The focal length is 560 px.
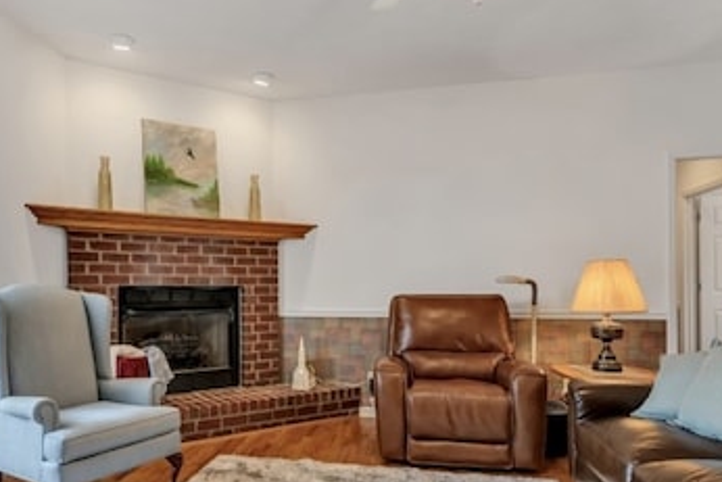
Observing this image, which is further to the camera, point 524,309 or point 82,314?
point 524,309

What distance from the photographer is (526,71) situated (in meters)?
4.21

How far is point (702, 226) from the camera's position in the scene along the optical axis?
5442mm

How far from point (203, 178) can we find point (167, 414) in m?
2.08

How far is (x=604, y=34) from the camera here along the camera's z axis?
3.62 m

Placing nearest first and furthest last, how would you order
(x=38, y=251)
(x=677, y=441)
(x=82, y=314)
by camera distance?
(x=677, y=441), (x=82, y=314), (x=38, y=251)

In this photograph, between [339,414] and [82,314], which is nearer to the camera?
[82,314]

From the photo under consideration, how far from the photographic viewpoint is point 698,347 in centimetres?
523

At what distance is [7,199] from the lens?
2.97 meters

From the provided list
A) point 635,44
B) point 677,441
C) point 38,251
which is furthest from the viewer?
point 635,44

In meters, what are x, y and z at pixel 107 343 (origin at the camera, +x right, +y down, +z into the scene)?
(-1.35, 0.54, 2.75)

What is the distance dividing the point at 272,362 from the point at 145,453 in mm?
2012

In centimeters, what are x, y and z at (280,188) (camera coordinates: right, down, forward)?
(-68, -41, 450)

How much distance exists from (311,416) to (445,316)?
123 cm

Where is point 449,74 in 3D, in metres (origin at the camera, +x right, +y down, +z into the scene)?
(0.58, -1.17, 4.19)

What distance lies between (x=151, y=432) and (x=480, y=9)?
108 inches

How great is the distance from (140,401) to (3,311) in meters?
0.76

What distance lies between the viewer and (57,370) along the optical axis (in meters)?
2.44

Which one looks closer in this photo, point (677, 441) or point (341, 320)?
point (677, 441)

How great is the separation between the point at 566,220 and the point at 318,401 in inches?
87.2

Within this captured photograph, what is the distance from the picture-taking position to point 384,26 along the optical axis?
10.9ft

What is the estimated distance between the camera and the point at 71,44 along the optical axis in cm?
338

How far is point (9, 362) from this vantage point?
2238 mm
